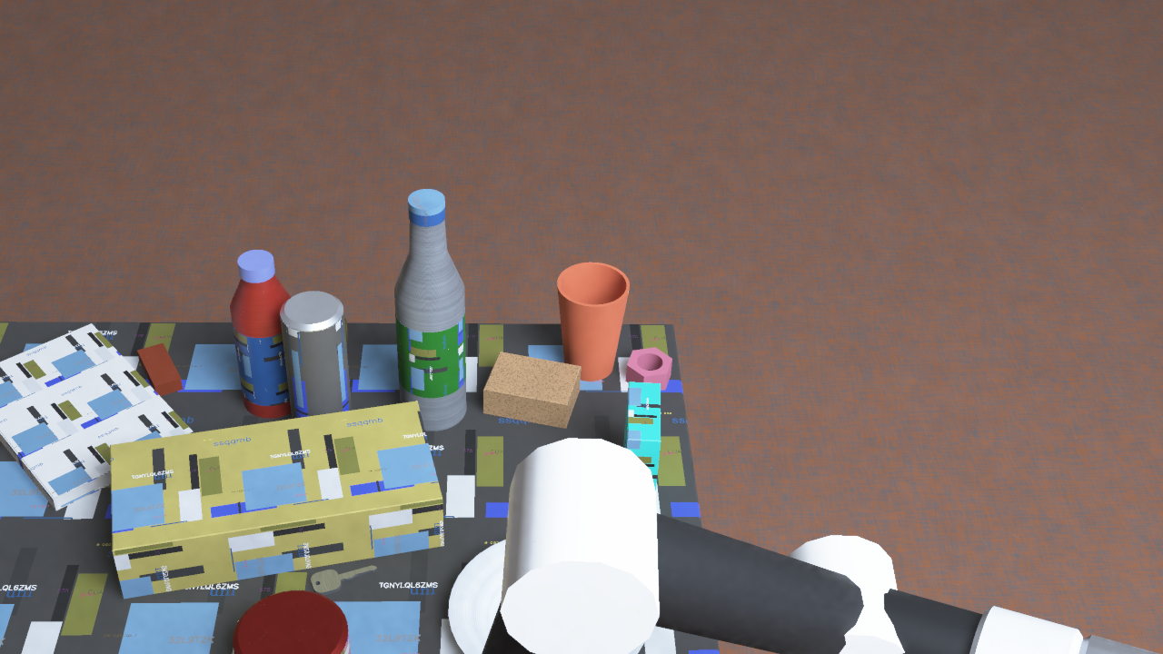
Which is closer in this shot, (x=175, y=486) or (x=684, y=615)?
(x=684, y=615)

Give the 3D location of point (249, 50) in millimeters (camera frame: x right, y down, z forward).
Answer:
(-695, -579, 3087)

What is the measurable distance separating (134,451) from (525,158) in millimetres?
1675

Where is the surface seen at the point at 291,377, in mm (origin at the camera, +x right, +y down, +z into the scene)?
(-249, 43, 1267)

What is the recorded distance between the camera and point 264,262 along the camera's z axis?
124.7cm

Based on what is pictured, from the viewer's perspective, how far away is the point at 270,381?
4.270 ft

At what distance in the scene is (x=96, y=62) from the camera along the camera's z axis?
3.025 m

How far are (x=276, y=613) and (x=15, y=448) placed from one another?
31.8 cm

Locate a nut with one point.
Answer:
[649,362]

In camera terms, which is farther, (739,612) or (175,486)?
(175,486)

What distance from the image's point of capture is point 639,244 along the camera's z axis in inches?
102.63

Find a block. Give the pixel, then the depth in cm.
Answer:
(160,369), 135.4 cm

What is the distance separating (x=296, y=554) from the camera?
3.870 feet

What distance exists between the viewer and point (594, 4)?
3305 millimetres

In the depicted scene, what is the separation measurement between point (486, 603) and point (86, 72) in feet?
7.150

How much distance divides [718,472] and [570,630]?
1604 millimetres

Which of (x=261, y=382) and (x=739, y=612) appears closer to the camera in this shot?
(x=739, y=612)

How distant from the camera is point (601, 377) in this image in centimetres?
138.4

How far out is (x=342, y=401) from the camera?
1289mm
